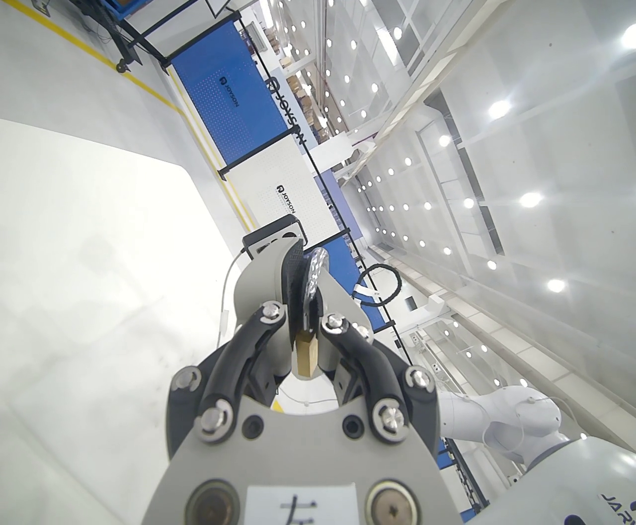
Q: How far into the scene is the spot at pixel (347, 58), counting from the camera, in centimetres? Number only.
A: 789.5
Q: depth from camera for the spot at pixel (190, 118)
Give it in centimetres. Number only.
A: 274.3
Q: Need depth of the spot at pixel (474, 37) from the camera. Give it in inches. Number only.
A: 202.1
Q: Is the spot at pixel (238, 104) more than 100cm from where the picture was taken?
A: Yep.
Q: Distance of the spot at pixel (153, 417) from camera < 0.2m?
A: Nope.
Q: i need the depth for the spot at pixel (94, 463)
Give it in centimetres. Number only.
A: 20.3
